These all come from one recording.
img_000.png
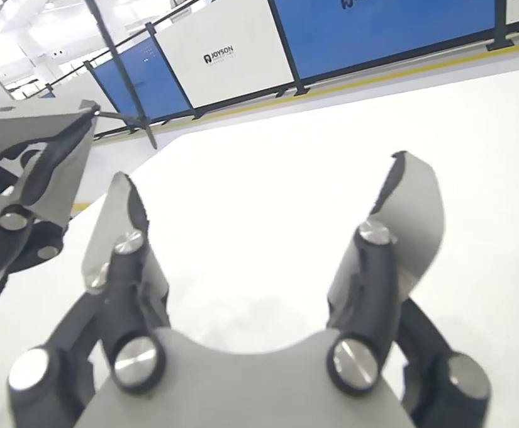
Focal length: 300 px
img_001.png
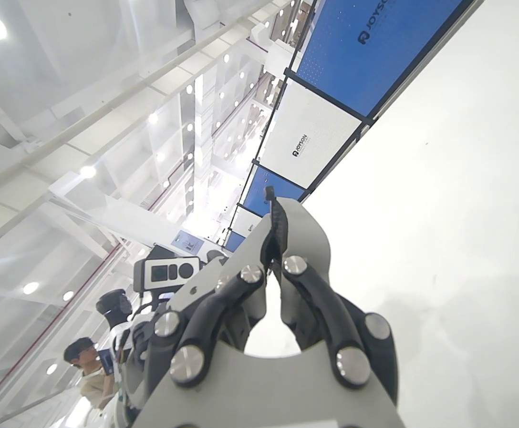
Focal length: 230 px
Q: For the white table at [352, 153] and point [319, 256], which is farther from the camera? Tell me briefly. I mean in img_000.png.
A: That's the white table at [352, 153].
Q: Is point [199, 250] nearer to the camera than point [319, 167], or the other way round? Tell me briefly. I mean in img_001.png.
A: That would be point [319, 167].
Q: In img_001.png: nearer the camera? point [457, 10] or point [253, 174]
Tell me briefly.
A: It looks like point [457, 10] is nearer.
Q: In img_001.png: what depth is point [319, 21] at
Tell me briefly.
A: Somewhere near 184.6 cm.
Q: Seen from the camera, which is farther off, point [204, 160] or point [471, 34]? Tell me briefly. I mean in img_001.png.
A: Point [204, 160], I'd say.
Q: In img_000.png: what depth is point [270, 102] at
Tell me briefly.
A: Approximately 261.3 cm.
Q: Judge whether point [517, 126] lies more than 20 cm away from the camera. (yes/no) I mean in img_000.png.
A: yes
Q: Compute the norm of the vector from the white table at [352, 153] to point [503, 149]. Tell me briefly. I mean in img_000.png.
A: Around 15.2 cm.
